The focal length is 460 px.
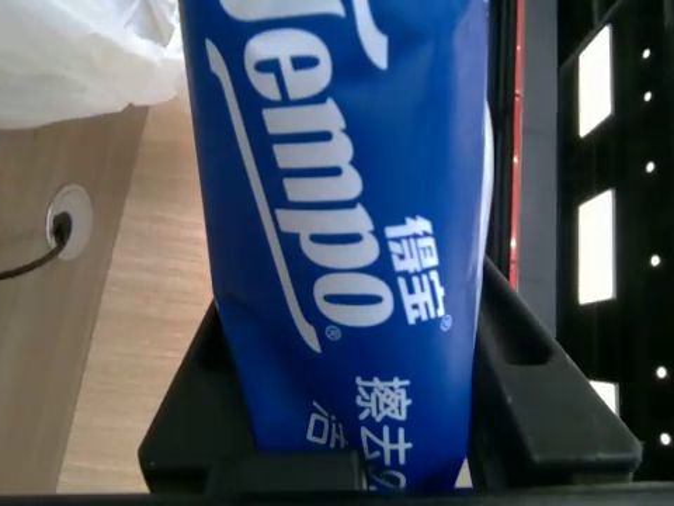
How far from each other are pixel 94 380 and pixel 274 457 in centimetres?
36.7

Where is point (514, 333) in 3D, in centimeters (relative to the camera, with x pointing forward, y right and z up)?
(9.2, 3.5, -1.6)

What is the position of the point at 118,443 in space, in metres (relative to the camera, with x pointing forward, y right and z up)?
(0.363, -0.177, -0.154)

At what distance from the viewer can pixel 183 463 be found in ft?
0.219

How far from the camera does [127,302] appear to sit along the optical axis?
39.1cm

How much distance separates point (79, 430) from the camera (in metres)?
0.357

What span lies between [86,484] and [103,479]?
0.013 m

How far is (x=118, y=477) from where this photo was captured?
358 mm

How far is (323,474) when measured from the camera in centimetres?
6.3

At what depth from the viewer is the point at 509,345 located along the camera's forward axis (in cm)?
9.1

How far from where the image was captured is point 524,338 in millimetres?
91

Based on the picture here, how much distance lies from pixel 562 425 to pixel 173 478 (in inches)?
2.37

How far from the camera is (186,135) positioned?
1.447ft

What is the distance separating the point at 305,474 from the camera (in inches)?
2.49

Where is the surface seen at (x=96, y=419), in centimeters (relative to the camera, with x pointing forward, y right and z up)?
(36.2, -19.5, -13.5)

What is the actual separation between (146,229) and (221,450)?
0.382m
